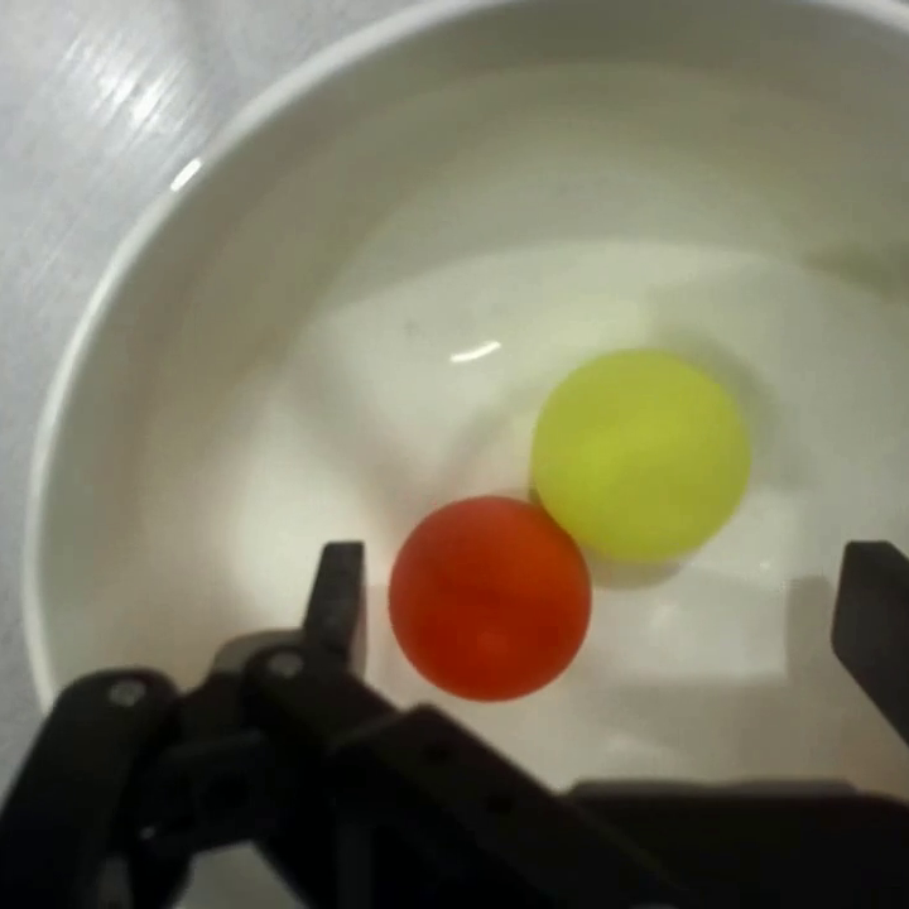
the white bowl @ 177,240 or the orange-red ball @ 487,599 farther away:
orange-red ball
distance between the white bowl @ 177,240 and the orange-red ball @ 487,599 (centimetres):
8.3
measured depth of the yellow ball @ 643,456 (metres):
0.163
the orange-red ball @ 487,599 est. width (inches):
1.5
